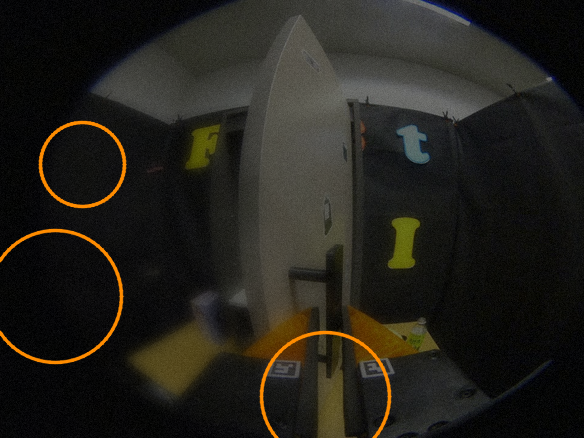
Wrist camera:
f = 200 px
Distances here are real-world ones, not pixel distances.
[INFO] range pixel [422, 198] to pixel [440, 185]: 0.150 m
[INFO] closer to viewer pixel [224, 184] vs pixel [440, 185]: pixel [224, 184]
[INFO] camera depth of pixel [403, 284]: 0.919 m
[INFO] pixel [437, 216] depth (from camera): 0.865 m
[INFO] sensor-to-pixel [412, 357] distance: 0.052 m
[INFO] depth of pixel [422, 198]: 0.887 m
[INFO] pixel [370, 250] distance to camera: 0.959 m
